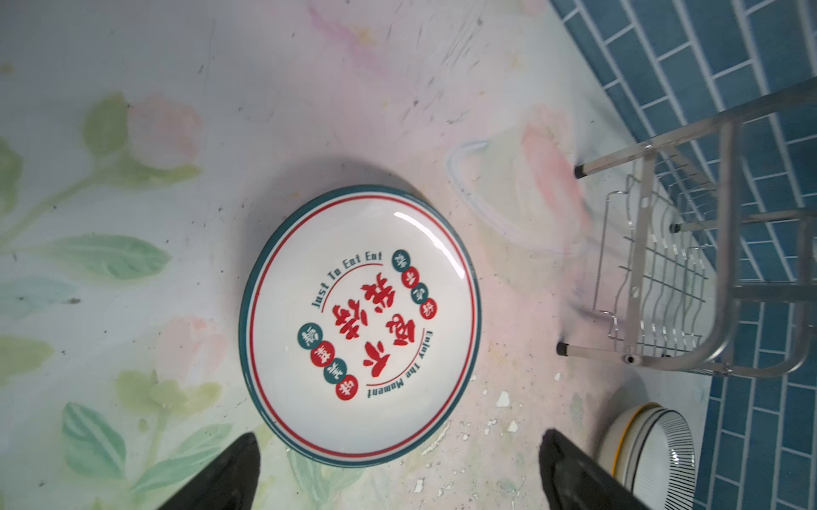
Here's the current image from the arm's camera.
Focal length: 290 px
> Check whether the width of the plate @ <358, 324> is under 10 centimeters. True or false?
false
